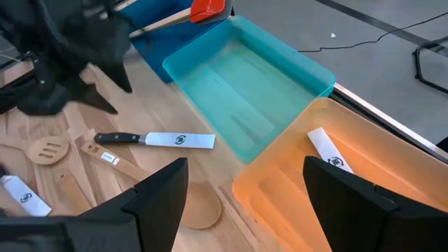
Q1. Which way must you shift to be aligned with the utensil handle at (91,148): left or right? Answer in a sentence.
A1. The answer is left.

Q2. Report the distance the black handle at (115,137) lies ahead of the fingertips along the gripper's heading. Roughly is fine. Tell me briefly.
A2. 29 cm ahead.

Q3. How far does the hand need to go straight ahead to be even with the orange bin at (385,160)? Roughly is fine. Tell me briefly.
A3. 18 cm ahead.

Q4. So how far away from us is the utensil handle at (91,148) in this picture? Roughly is fine. Tell me briefly.
A4. 43 cm or so.

